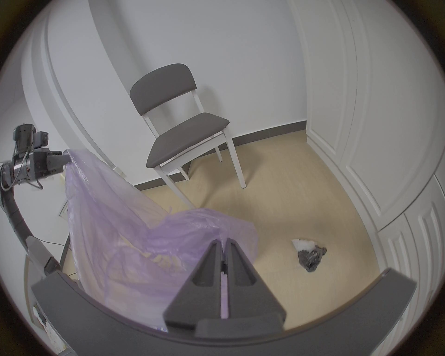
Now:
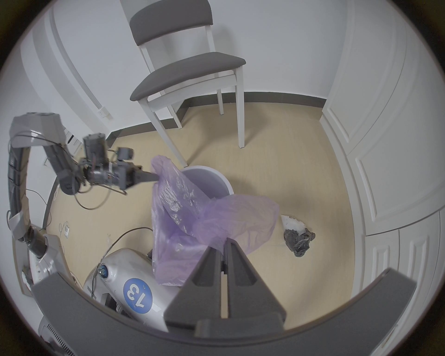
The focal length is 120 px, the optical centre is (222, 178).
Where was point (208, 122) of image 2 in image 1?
[211, 170]
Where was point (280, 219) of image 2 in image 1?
[291, 244]
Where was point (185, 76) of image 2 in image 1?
[187, 145]
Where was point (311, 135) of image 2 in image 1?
[302, 159]
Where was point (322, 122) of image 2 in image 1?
[309, 142]
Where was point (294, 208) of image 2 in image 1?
[302, 230]
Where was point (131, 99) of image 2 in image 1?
[147, 166]
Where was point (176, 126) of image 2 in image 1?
[184, 179]
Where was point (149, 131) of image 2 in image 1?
[161, 185]
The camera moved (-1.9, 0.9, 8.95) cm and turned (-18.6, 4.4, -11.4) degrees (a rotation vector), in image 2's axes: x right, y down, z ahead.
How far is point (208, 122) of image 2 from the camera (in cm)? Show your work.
Match in image 1: (211, 170)
Lens distortion: small
Without the rotation = (211, 170) rotated by (18.6, -4.4, 11.4) degrees = (206, 125)
Disparity in y = 125 - 122 = 3 px, too small to triangulate
Estimated depth ~ 81.1 cm
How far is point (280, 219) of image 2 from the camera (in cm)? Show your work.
Match in image 1: (291, 244)
Lens distortion: too large to triangulate
Estimated depth ~ 46.1 cm
